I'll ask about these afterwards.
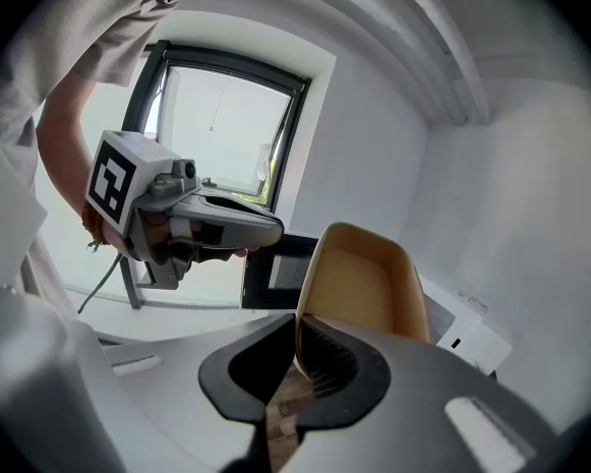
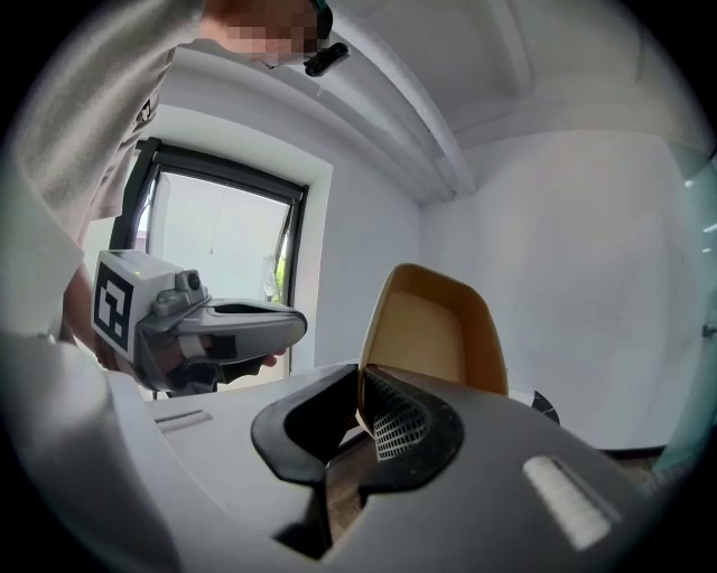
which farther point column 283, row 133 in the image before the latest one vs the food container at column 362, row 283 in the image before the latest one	point column 283, row 133 in the image before the latest one
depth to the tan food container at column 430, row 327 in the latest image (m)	0.16
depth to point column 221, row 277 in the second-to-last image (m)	1.12
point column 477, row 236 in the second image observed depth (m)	1.00
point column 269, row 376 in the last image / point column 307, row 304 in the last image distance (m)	0.62
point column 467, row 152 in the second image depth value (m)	1.01
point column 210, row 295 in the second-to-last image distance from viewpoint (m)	1.12
